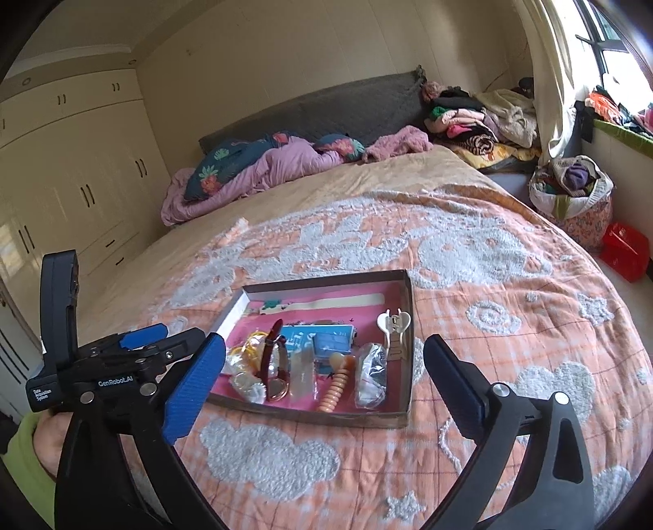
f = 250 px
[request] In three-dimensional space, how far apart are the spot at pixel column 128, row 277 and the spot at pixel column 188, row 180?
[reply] about 77.2 cm
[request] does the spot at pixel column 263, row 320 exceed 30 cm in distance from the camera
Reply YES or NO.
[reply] YES
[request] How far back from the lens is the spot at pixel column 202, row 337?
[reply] about 17.5 cm
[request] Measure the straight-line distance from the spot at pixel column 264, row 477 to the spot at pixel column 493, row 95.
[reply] about 212.3 cm
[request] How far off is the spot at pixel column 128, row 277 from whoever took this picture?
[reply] about 97.4 cm
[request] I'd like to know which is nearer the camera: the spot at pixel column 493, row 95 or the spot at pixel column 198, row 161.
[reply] the spot at pixel column 493, row 95
